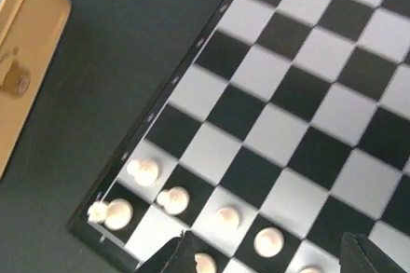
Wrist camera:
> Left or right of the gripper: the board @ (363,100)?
right
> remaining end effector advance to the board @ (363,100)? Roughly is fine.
approximately 0.15 metres
